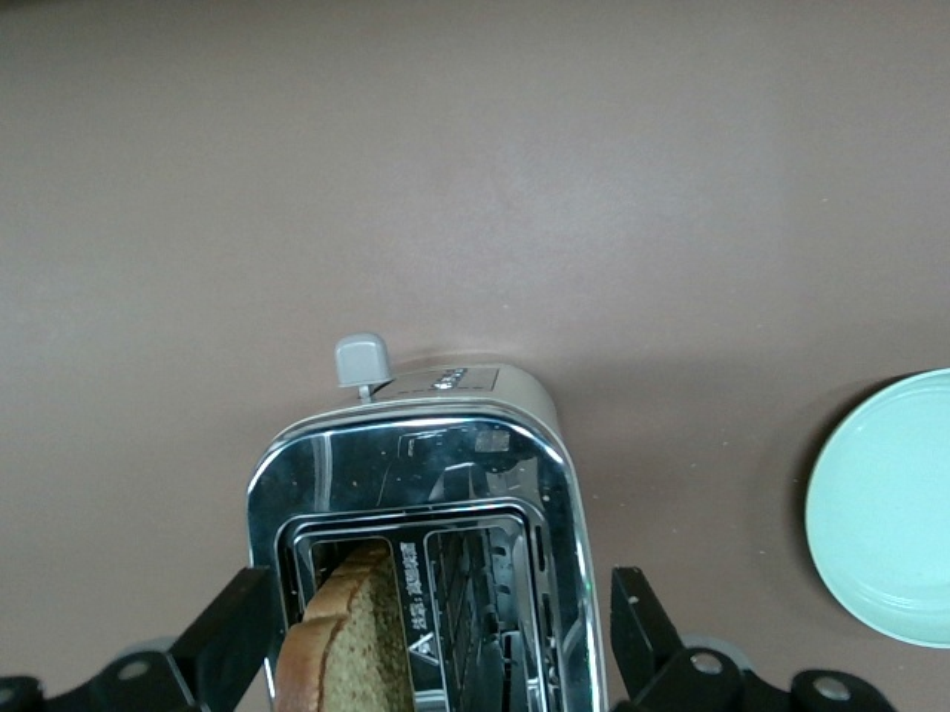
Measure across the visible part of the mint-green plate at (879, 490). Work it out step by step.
Actual span ≈ 17.0 cm
Edges: (878, 393), (878, 629)
Span in pixels = 629 − 393 = 236 px
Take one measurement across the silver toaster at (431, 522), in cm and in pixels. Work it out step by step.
Actual span ≈ 14.7 cm
Edges: (248, 522), (584, 522)
Span in pixels = 584 − 248 = 336 px
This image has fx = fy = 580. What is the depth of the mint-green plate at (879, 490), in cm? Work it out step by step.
Distance from the camera = focal length × actual span / span in pixels = 580 × 17.0 / 236 = 41.8 cm
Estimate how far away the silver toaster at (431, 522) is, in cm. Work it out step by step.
Distance from the camera = focal length × actual span / span in pixels = 580 × 14.7 / 336 = 25.4 cm
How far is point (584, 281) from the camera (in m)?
0.412
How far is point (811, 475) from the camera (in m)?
0.399
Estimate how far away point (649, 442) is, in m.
0.421
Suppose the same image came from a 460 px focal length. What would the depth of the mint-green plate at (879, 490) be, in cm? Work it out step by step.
Distance from the camera = focal length × actual span / span in pixels = 460 × 17.0 / 236 = 33.1 cm
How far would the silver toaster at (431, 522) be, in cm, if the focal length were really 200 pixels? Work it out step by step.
Distance from the camera = focal length × actual span / span in pixels = 200 × 14.7 / 336 = 8.8 cm
